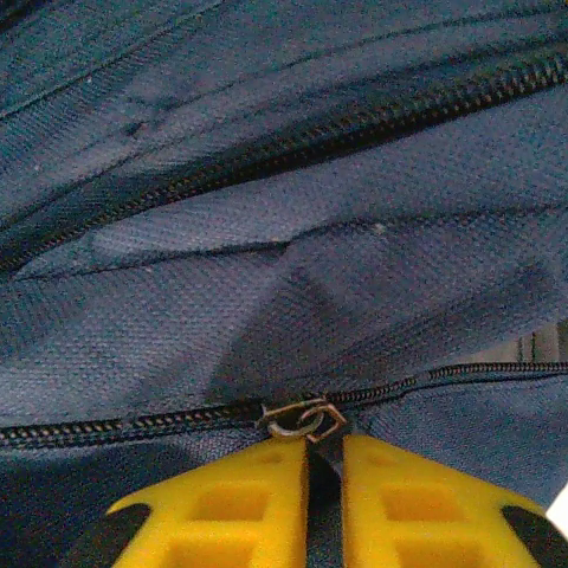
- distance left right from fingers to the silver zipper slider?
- Left by 0.005 m
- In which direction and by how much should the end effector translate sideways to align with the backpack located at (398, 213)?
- Right by 0.010 m
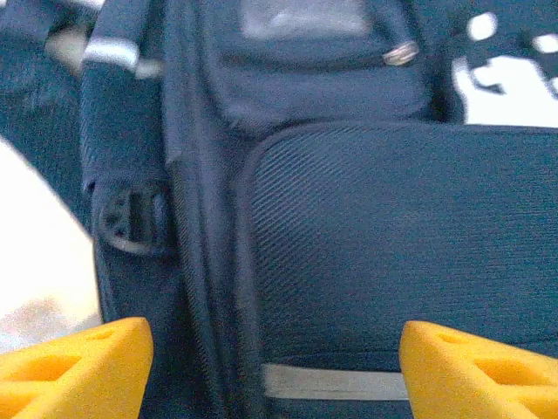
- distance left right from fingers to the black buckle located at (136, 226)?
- Left by 0.068 m
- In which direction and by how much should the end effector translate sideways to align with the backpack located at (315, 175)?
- Right by 0.016 m
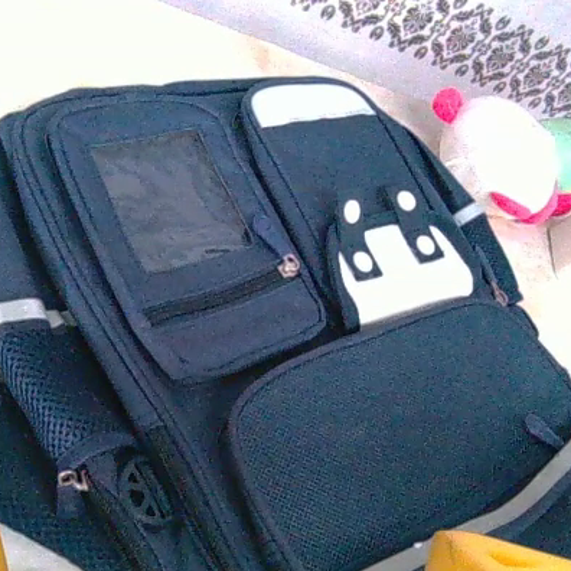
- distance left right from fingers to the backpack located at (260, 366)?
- Right by 0.024 m
